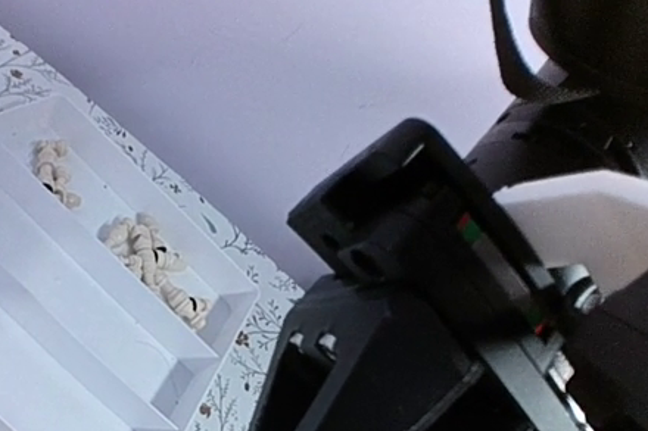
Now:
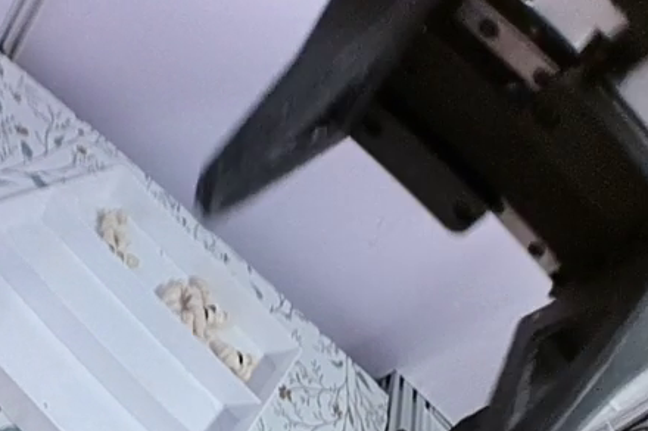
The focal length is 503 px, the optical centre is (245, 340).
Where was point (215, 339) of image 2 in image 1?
[166, 284]
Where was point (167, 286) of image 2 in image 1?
[111, 226]
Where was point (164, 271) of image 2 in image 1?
[108, 209]
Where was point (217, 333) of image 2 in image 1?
[168, 277]
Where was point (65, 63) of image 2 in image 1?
out of view
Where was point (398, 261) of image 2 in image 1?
hidden
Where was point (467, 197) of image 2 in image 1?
moved
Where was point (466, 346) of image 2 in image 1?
hidden
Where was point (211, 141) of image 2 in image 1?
[161, 61]
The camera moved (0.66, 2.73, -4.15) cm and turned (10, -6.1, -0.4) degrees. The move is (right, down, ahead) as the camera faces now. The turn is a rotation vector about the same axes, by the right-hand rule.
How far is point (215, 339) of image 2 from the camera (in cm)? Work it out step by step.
Same point in image 1: (166, 284)
Lens distortion: small
With the camera's turn undone = (166, 284) rotated by (-10, 6.1, 0.4) degrees = (221, 372)
Shift in y = 372 - 339 = 33 px
Pixels from centre = 372 - 340 = 32 px
Depth = (focal length * move down - pixels from centre * move ahead) / shift = (503 * 2.73 - 32 * (-4.15)) / 33 = (1373.19 - (-132.8)) / 33 = 1505.99 / 33 = 45.6 cm
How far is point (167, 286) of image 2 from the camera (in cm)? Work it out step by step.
Same point in image 1: (111, 226)
Lens distortion: too large to triangulate
Estimated depth ~ 47.2 cm
